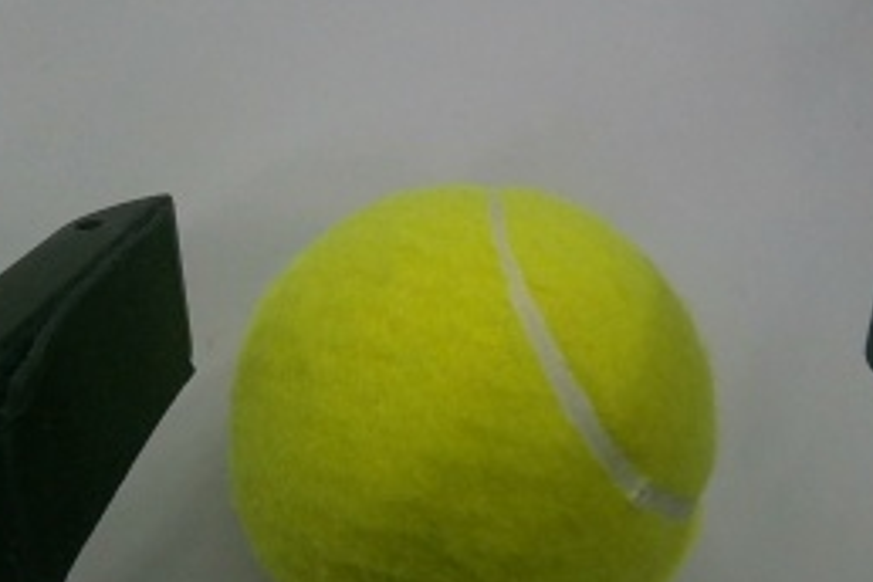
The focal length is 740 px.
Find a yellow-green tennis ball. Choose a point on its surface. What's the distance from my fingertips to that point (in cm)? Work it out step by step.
Where the fingertips would meet: at (515, 230), depth: about 11.2 cm
Yellow-green tennis ball: at (472, 404), depth: about 7.6 cm
Ahead = object depth - fingertip depth = 7.6 - 11.2 = -3.6 cm
Right of the fingertips: about -0.8 cm
Down from the fingertips: about 1.7 cm
Total distance = sqrt(ahead^2 + right^2 + down^2) = sqrt((-3.6)^2 + (-0.8)^2 + 1.7^2) = 4.1 cm
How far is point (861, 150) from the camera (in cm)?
19.6
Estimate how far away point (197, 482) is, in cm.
12.5
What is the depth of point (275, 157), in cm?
15.5
